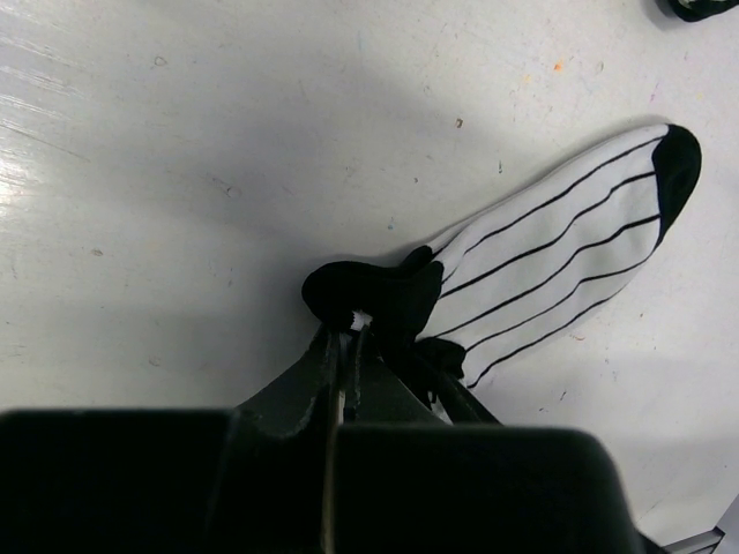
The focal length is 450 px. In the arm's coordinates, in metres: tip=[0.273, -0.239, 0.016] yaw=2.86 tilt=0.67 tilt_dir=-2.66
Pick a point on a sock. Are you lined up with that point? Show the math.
Sock: at (516, 274)
Where the gripper would land if lowered straight down: (338, 322)
Offset right in the image ~ 0.078 m
Offset up in the image ~ 0.004 m
Image right, in the arm's axes = (cos(yaw), sin(yaw)) = (cos(2.86), sin(2.86)) = (-0.961, 0.278)
Image up, in the arm's axes = (-sin(yaw), cos(yaw)) = (-0.278, -0.961)
Move = offset right * image right + offset up * image up = 0.078 * (-0.961, 0.278) + 0.004 * (-0.278, -0.961) = (-0.076, 0.018) m
Target = tip + move = (0.273, -0.239) + (-0.076, 0.018) = (0.197, -0.221) m
Distance to move = sqrt((-0.076)**2 + 0.018**2) = 0.078 m
Lined up (within 0.02 m)? 0.078 >= 0.02, so no
